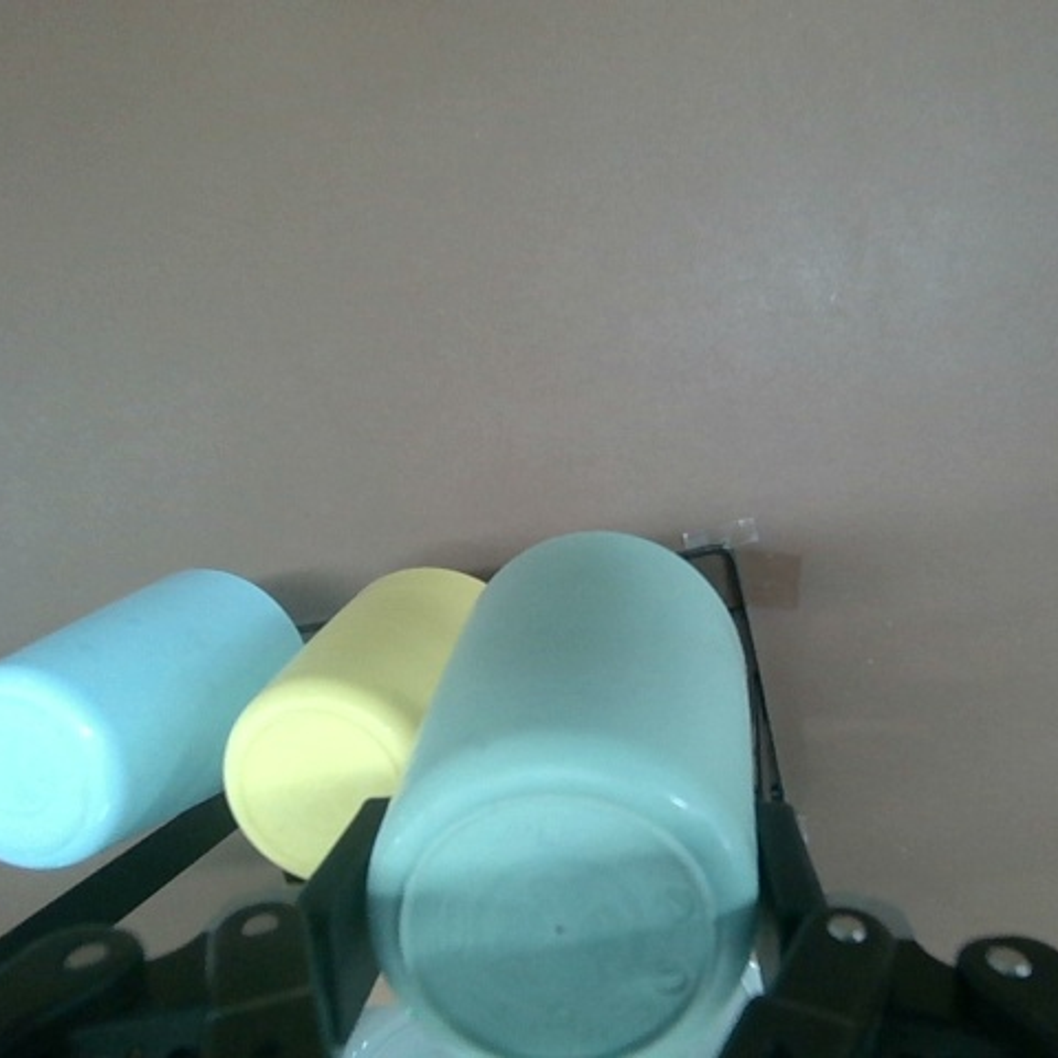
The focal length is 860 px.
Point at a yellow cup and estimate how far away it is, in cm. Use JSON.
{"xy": [322, 743], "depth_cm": 21.4}
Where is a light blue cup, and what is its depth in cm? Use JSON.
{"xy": [84, 739], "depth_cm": 22.0}
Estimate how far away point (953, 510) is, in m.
0.345
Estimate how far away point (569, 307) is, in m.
0.351
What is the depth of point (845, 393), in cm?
34.4
